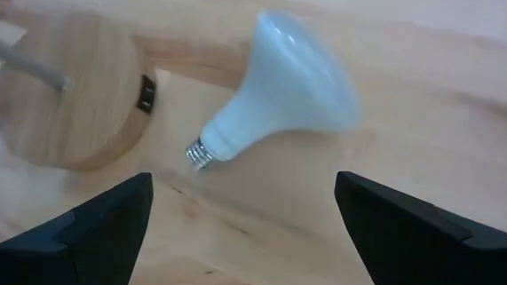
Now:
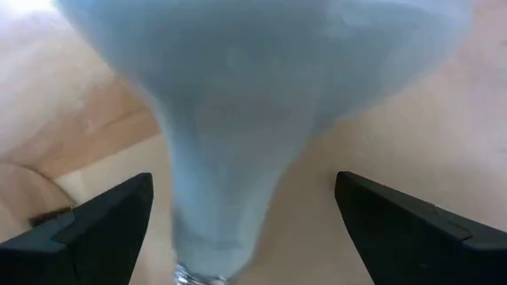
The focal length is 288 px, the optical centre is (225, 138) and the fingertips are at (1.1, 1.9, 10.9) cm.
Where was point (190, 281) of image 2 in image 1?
[198, 148]
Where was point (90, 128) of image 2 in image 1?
[191, 58]
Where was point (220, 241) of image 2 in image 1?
[225, 138]
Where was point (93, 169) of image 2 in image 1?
[177, 77]
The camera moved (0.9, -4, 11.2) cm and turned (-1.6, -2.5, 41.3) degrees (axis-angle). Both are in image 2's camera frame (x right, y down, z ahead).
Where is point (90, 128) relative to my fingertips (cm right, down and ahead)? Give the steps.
In image 1: (191, 58)
Lens distortion: small
With the camera's turn undone = (191, 58) rotated by (1.6, 2.5, -41.3) degrees = (156, 89)
Disparity in x = 156 - 90 = 66 px
Pixels from centre = 156 - 225 = -69 px
Depth = (focal length * move right - pixels from centre * move ahead) / disparity = (288 * 0.9 - (-69) * 11.2) / 66 = (259.2 - (-772.8)) / 66 = 1032 / 66 = 15.6 cm
Right of the camera = (x - centre x) * depth / focal length = (90 - 225) * 15.6 / 288 = -7.3 cm
Down from the camera = (y - centre y) * depth / focal length = (128 - 138) * 15.6 / 288 = -0.5 cm
Offset = (right, down, depth) - fingertips = (-7.3, -0.5, 15.6) - (1.1, 1.9, 10.9) = (-8.4, -2.4, 4.7) cm
Between the fingers? no
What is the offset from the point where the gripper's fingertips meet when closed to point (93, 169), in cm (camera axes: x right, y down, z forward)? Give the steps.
In image 1: (177, 77)
Lens distortion: small
With the camera's turn undone = (177, 77) rotated by (1.6, 2.5, -41.3) degrees = (158, 112)
Disparity in x = 158 - 93 = 65 px
Pixels from centre = 158 - 225 = -67 px
Depth = (focal length * move right - pixels from centre * move ahead) / disparity = (288 * 0.9 - (-67) * 11.2) / 65 = (259.2 - (-750.4)) / 65 = 1009.6 / 65 = 15.5 cm
Right of the camera = (x - centre x) * depth / focal length = (93 - 225) * 15.5 / 288 = -7.1 cm
Down from the camera = (y - centre y) * depth / focal length = (169 - 138) * 15.5 / 288 = 1.7 cm
Offset = (right, down, depth) - fingertips = (-7.1, 1.7, 15.5) - (1.1, 1.9, 10.9) = (-8.2, -0.2, 4.6) cm
Between the fingers? no
